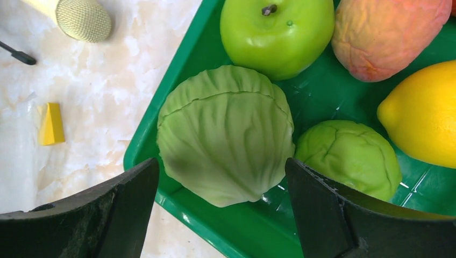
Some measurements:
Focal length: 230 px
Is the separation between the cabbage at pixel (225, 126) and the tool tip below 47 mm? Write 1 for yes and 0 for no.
1
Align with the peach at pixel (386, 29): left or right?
right
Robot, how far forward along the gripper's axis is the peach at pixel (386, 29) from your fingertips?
2.0 in
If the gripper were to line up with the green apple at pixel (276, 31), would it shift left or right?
right
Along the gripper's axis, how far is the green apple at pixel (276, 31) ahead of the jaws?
2.2 in
